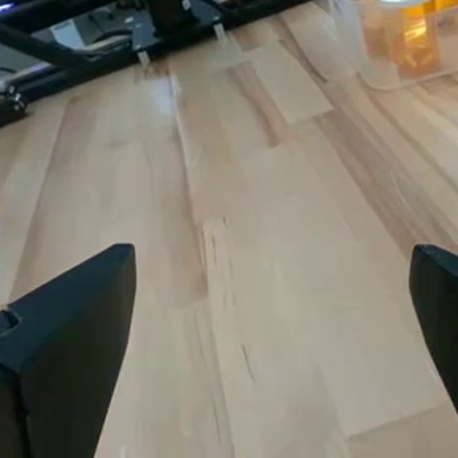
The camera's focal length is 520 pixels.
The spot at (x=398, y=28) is 4.9 cm above the table.
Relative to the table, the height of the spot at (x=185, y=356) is 0.0 cm.
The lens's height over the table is 21.5 cm.
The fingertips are 13.8 cm off the table.
